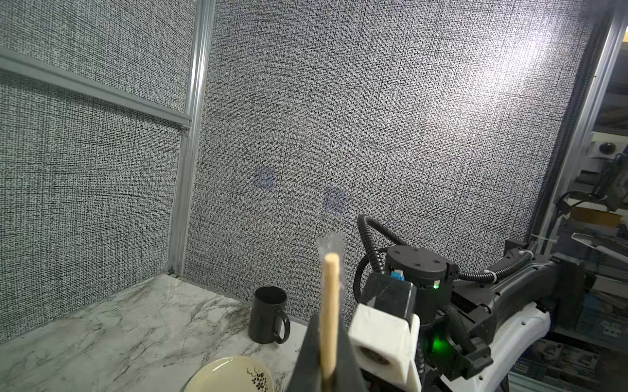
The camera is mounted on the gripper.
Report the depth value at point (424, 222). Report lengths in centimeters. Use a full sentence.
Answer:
In camera coordinates, point (424, 222) has a depth of 60.1 cm.
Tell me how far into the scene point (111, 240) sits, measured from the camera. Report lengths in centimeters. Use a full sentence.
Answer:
Point (111, 240) appears at a camera distance of 55.7 cm.
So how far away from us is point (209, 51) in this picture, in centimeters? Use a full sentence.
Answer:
The depth of point (209, 51) is 68.6 cm.
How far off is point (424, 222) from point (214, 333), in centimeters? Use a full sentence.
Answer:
In the real scene, point (214, 333) and point (424, 222) are separated by 57.8 cm, point to point.
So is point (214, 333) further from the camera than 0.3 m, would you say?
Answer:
yes
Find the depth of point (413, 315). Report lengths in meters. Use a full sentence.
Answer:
From the viewpoint of this photo, point (413, 315) is 0.125 m away.
